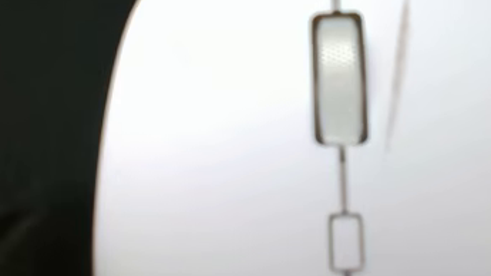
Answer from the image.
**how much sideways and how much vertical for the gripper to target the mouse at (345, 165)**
0.2 cm to the right / 2.1 cm up

